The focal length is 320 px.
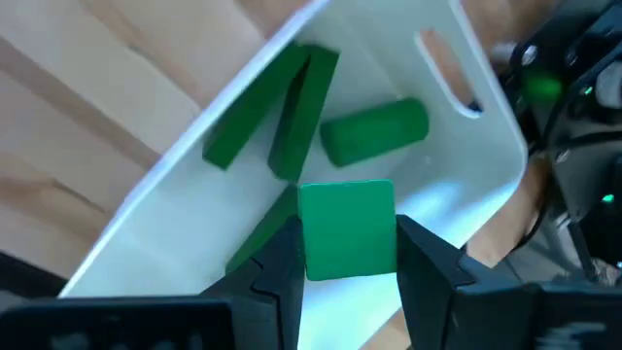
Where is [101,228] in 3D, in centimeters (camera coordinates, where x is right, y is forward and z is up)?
(-12.6, 18.3, -3.1)

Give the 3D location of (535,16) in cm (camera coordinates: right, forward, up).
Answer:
(16.4, 23.5, 12.1)

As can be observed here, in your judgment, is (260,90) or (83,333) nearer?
(83,333)

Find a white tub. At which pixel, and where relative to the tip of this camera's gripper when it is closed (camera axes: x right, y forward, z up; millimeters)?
(457,145), offset (78, 89, 38)

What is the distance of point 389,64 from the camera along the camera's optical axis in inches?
7.59

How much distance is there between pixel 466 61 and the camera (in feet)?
0.449

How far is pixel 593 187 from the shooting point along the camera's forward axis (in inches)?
11.96

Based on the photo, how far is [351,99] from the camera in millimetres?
203

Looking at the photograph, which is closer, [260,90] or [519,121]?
[260,90]

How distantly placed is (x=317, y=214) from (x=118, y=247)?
155 mm

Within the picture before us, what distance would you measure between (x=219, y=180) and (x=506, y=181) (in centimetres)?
16.6

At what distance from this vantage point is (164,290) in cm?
21.0

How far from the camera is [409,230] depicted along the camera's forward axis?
3.55 inches

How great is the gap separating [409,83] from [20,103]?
0.203m

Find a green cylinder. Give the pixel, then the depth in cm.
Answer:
(374, 128), 19.1 cm

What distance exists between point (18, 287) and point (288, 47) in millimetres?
202

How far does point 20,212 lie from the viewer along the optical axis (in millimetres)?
165

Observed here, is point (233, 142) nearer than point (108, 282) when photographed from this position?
Yes

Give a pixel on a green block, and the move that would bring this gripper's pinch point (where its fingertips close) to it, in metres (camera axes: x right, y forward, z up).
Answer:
(347, 219), offset (-0.001, -0.012, 0.005)

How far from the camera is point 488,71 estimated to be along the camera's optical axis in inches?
5.29
